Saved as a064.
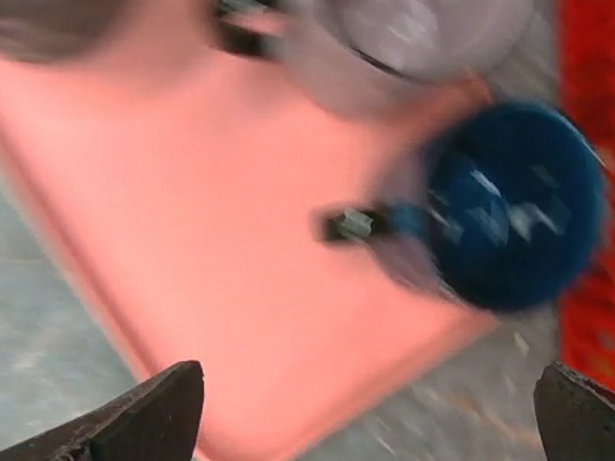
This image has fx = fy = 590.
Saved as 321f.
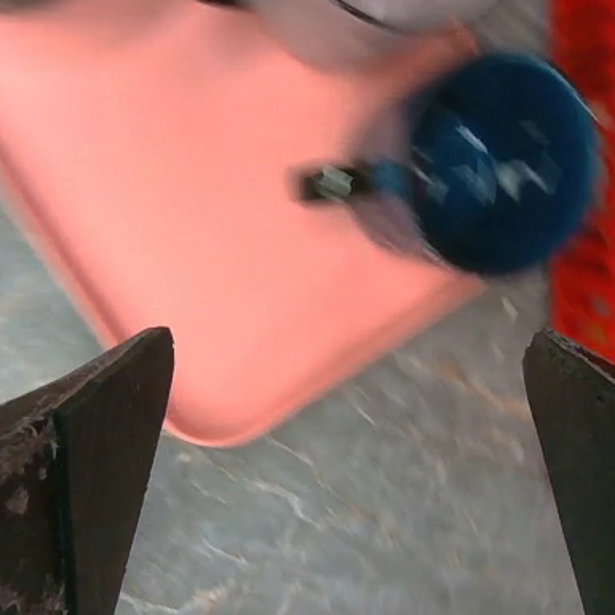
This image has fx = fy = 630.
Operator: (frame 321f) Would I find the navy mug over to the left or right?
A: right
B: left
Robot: A
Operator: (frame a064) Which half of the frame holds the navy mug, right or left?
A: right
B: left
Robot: A
